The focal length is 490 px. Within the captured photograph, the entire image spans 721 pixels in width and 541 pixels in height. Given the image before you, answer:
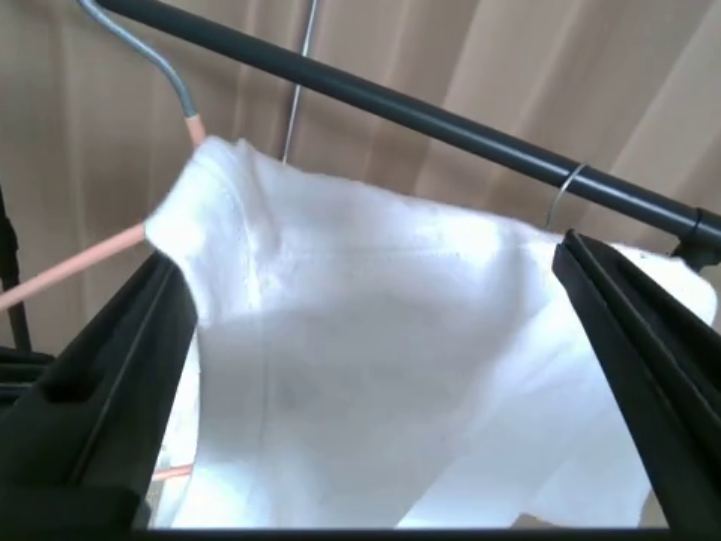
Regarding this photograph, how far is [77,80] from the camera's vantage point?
78.5 cm

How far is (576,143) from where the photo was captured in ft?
2.044

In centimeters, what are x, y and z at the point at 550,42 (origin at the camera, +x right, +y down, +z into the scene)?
(22.5, -26.9, 58.2)

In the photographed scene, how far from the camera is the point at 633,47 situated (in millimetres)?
555

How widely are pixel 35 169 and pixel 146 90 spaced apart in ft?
1.168

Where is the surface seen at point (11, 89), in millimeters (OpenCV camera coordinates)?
(-616, -320, 839)

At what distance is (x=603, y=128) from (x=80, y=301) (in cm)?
108.6

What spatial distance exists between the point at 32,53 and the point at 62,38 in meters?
0.082

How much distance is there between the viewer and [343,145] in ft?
2.312

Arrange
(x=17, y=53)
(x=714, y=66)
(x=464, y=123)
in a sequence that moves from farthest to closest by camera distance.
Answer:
(x=17, y=53), (x=714, y=66), (x=464, y=123)

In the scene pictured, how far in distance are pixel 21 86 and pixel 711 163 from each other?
1056mm

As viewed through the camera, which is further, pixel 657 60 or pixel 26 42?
pixel 26 42

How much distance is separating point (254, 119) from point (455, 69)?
29.7cm

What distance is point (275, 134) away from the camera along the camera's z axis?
719 millimetres

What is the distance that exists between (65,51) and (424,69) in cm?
57.8

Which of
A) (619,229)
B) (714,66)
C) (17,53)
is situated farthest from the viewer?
(17,53)

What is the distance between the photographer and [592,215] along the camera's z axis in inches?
25.35

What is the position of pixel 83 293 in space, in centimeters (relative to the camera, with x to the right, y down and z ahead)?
(-62.1, 5.2, 107.6)

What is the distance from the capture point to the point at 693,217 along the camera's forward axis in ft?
1.155

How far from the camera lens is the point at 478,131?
1.236ft

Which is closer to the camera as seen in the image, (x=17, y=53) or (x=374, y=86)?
(x=374, y=86)

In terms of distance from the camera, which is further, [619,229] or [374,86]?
[619,229]

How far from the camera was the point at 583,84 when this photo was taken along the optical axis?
1.949 feet
